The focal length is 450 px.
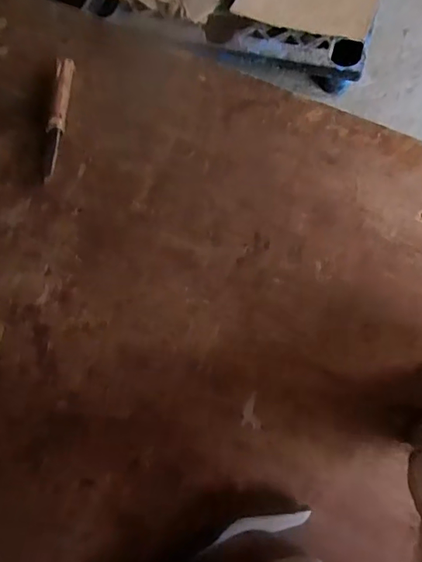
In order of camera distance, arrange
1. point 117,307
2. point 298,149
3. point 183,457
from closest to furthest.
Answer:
1. point 183,457
2. point 117,307
3. point 298,149

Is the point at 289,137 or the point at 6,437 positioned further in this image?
the point at 289,137

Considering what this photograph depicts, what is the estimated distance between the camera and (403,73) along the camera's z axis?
158.7cm

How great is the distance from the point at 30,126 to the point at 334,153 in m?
0.403

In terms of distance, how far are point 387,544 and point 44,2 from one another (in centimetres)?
82.5

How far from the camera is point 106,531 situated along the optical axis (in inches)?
17.37

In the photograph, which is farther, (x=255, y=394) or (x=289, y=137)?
(x=289, y=137)

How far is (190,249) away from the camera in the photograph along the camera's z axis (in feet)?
1.781

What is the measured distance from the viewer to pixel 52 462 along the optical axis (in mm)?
469

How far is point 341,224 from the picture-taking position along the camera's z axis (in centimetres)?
54.6

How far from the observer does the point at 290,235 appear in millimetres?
545

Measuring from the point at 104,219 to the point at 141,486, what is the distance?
1.010ft

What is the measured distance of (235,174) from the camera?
0.575 m

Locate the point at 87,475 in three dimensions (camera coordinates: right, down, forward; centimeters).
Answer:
(-12.7, 20.0, 46.3)

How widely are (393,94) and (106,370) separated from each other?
1.405m

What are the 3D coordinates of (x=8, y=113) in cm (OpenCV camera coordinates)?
(-27.4, -22.8, 61.2)

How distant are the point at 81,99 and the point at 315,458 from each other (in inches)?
21.35

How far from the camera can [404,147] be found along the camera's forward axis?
22.58 inches

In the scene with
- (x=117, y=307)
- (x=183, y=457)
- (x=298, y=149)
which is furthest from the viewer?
(x=298, y=149)

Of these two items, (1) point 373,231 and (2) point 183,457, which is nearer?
(2) point 183,457

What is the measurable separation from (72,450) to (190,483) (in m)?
0.128

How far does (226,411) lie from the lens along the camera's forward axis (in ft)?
1.578

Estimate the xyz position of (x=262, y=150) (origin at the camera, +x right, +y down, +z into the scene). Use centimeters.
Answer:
(6.7, -16.8, 58.1)
